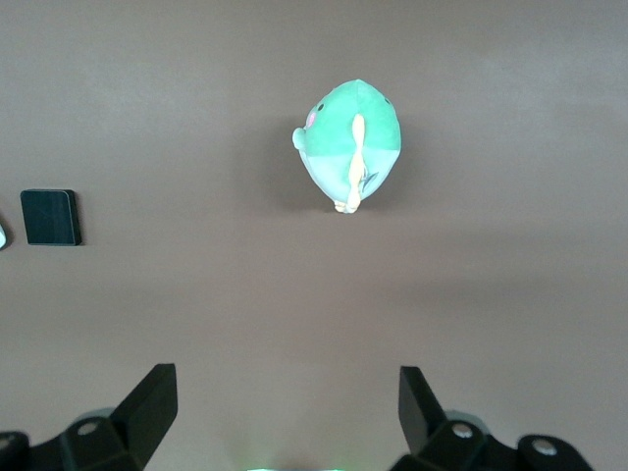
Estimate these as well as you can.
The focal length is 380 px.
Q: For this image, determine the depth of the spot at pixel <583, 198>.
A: about 568 millimetres
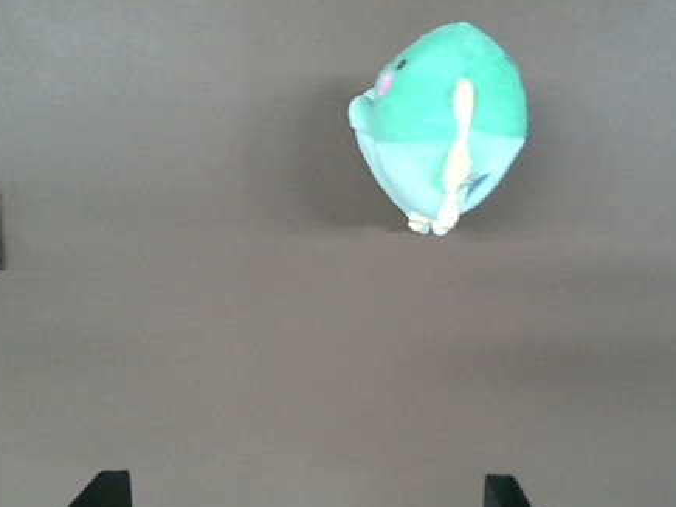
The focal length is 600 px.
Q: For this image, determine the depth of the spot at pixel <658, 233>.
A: about 560 millimetres
